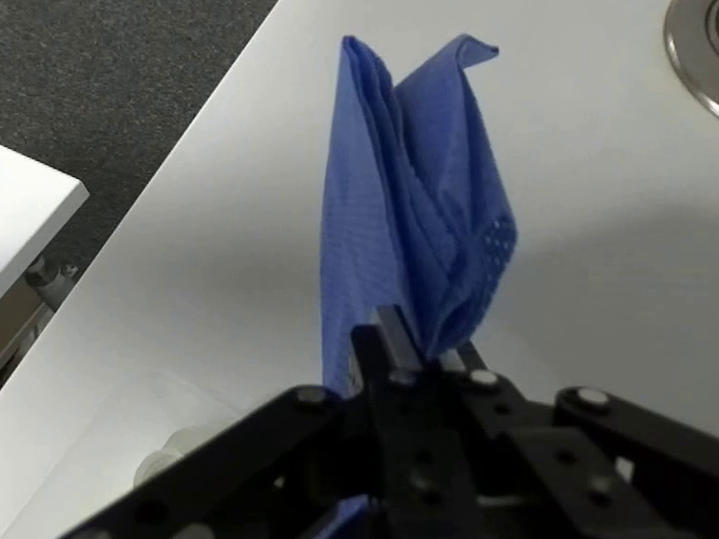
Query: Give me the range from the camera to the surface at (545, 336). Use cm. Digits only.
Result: 38.0
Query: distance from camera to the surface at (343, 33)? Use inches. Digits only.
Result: 20.8
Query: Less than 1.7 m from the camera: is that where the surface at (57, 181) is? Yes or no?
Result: yes
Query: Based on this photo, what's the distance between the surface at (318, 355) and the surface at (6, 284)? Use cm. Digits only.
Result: 41.8
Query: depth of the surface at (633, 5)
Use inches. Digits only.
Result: 20.8
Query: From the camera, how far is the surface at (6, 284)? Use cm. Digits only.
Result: 64.0
